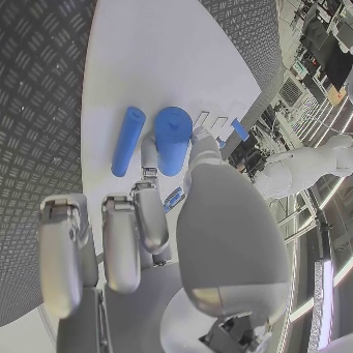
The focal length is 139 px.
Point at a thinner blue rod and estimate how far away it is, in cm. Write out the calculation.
Location: (126, 141)
Edge pixels: (117, 176), (137, 108)
Apparent size = √((137 − 117)² + (176 − 108)²) = 71 px
True size ≈ 5.0 cm
Depth = focal length × true size ÷ apparent size = 139 × 5.0 ÷ 71 = 9.8 cm
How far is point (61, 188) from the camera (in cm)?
9.8
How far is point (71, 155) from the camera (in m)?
0.086
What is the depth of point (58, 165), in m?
0.083
